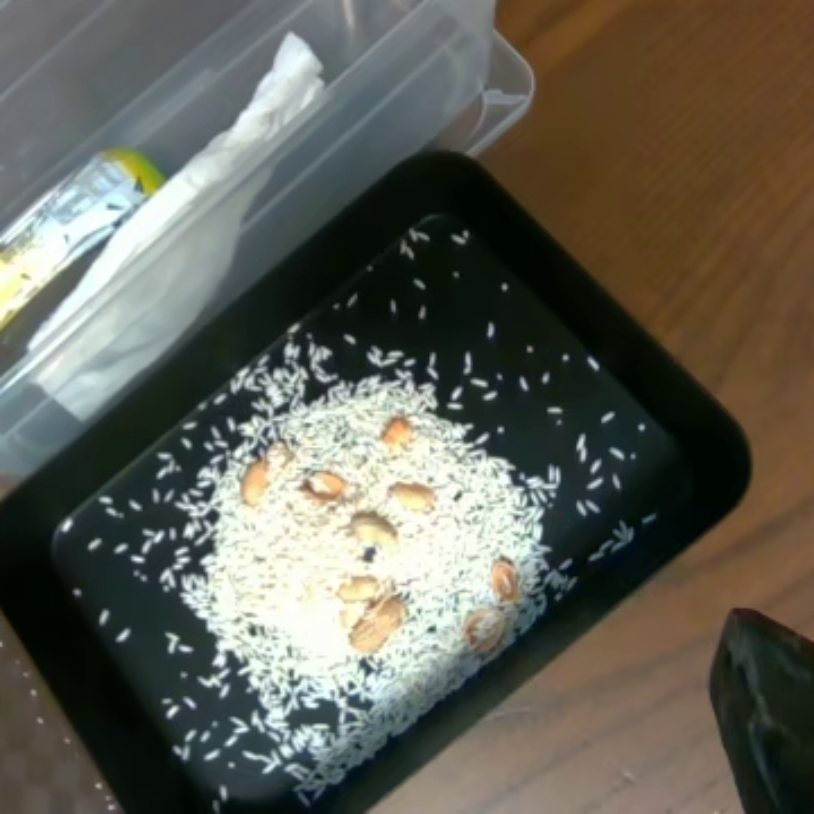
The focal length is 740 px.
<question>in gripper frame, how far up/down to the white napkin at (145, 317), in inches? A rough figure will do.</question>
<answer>1 inch down</answer>
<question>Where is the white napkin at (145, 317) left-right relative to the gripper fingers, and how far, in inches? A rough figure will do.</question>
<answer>3 inches to the left</answer>
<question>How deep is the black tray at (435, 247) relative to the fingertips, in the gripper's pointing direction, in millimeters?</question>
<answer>264 millimeters</answer>
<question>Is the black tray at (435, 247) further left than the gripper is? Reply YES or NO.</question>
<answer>NO</answer>
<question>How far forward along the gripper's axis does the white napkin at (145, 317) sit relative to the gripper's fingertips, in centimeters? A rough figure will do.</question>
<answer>22 centimeters</answer>
